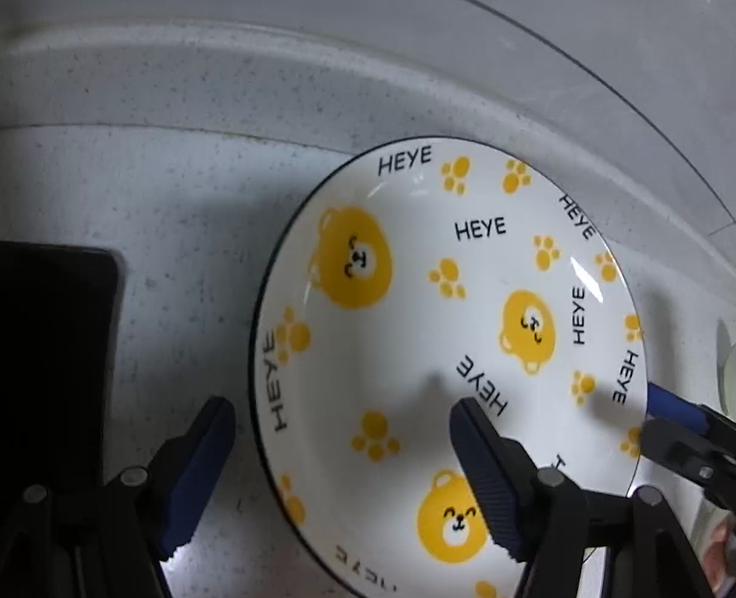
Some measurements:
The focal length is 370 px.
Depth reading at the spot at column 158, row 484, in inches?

2.6 in.

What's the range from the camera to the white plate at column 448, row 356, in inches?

5.7 in.

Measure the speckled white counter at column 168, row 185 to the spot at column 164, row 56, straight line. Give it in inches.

2.1 in.

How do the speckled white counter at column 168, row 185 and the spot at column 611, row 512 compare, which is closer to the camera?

The spot at column 611, row 512.

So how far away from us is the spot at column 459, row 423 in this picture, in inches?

4.4 in.

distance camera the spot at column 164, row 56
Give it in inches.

4.1 in.

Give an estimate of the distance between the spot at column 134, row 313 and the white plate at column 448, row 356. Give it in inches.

4.6 in.

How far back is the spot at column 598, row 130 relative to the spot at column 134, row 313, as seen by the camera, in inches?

1.8 in.

